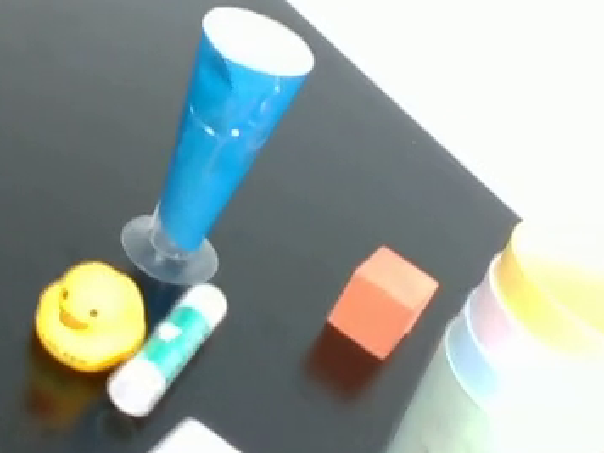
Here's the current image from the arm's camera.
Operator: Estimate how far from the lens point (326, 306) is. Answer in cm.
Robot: 51.2 cm
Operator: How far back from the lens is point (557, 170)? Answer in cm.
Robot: 72.5 cm
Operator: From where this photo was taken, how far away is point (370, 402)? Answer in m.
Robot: 0.464 m
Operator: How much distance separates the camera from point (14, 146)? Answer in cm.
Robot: 50.9 cm
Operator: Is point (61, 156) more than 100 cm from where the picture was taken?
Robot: nope
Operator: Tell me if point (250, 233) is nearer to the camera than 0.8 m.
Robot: yep
